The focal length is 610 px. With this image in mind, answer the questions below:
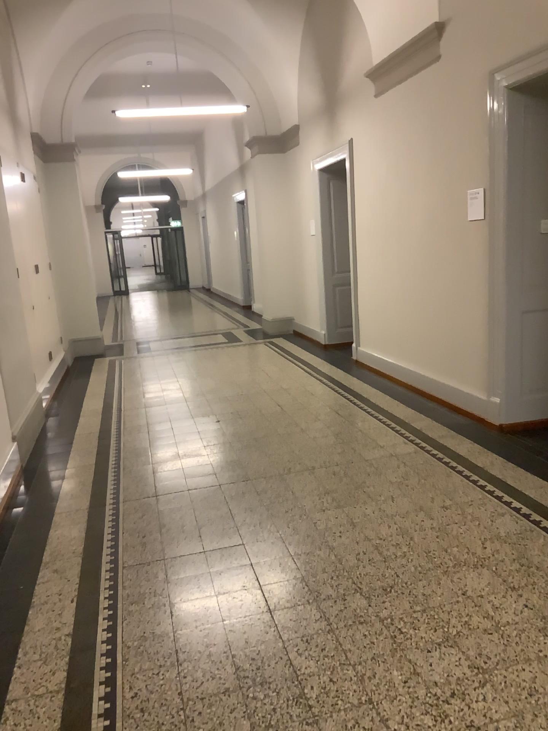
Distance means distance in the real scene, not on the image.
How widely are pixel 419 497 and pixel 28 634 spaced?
83.0 inches

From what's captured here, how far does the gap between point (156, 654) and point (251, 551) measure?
2.61 ft

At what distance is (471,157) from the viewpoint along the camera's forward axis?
4.44m

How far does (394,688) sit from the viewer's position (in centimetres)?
205

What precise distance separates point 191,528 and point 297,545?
62 centimetres

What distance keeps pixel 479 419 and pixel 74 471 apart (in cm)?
303

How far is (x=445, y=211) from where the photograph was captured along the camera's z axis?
4.82 meters

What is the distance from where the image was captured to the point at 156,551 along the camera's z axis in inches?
121

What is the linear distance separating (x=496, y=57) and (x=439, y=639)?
3662 millimetres

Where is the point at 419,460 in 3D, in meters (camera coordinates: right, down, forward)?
(0.97, 0.67, 4.02)

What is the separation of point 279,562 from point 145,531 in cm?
83

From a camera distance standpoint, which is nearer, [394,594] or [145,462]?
[394,594]

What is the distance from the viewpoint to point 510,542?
2.92m

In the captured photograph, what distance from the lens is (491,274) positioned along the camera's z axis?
14.0ft

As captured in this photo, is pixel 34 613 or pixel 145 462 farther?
pixel 145 462

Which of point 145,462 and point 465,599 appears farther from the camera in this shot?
point 145,462

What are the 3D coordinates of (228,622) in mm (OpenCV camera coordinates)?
(-179, 1069, 2455)

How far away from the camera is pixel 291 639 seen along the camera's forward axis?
2326 millimetres

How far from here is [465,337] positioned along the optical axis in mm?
4828

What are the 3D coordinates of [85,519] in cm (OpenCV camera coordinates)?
(-107, 93, 348)

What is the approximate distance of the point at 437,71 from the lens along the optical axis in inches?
186
